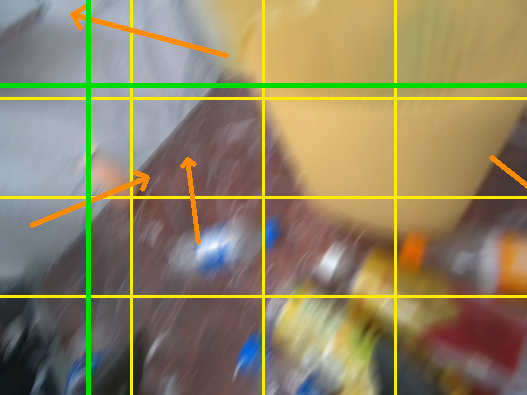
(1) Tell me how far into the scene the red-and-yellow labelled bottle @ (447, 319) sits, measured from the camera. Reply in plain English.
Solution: About 19.8 centimeters.
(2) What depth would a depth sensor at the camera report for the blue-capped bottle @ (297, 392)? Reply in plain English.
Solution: That's 21.2 centimeters.
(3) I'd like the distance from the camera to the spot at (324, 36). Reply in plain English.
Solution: Approximately 14.8 centimeters.
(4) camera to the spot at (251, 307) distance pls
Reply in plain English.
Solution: 32.9 centimeters or so.
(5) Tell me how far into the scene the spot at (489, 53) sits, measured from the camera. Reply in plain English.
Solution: Looks like 13.1 centimeters.
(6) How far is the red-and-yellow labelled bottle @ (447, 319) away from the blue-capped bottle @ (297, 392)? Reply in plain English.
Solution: roughly 13.5 centimeters
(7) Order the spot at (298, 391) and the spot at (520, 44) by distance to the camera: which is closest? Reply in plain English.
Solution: The spot at (520, 44) is nearer.
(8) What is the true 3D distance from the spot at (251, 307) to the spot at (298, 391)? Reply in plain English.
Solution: It comes to 12.8 centimeters.
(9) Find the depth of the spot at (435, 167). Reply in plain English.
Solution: Maybe 19.9 centimeters.
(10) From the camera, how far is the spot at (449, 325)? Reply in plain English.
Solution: Looks like 19.5 centimeters.
